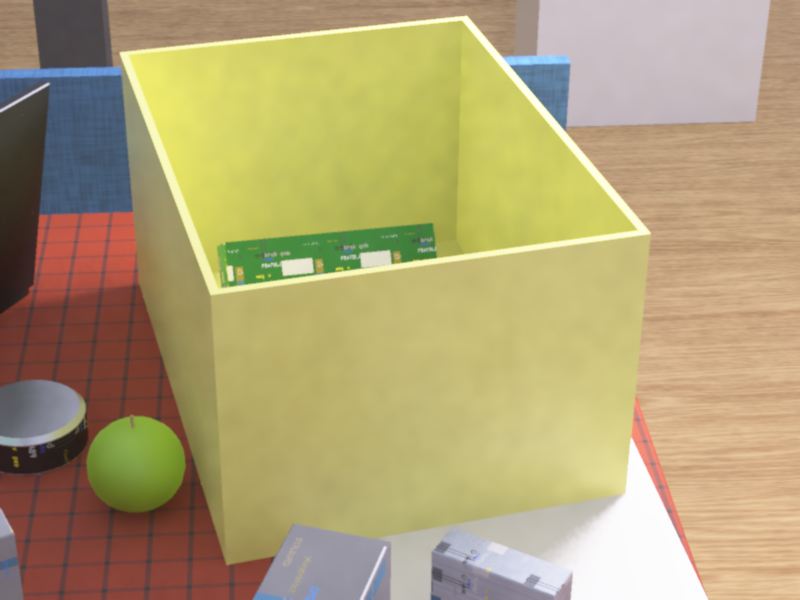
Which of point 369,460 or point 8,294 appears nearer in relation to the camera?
point 369,460

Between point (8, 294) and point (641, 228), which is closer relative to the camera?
point (641, 228)

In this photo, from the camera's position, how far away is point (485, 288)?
3.737ft

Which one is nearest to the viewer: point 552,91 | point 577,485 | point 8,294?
point 577,485

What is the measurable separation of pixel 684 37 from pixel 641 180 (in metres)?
0.338

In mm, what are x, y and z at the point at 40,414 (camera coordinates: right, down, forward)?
(-271, 86, 1291)

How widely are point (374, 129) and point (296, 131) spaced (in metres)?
0.070

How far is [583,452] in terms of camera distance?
4.056ft

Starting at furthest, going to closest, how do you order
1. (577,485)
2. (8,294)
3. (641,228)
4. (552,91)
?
(552,91) → (8,294) → (577,485) → (641,228)

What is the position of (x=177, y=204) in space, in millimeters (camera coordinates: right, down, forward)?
(-154, -66, 1185)

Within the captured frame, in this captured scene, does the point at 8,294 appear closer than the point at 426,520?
No

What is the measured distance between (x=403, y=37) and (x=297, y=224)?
19.4 centimetres

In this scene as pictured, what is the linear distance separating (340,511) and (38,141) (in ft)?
1.410

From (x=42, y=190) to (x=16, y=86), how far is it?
4.48 inches

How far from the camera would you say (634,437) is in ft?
4.366

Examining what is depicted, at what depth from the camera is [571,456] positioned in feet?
4.052

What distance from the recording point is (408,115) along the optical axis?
4.949 ft

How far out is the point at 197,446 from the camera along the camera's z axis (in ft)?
4.154

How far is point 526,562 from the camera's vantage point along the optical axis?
1.086 m

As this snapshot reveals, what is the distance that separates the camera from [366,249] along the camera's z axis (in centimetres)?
132.0

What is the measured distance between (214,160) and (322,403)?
1.293 ft

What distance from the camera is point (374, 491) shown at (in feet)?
3.938

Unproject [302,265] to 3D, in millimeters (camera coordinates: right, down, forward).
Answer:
(-74, -26, 1306)
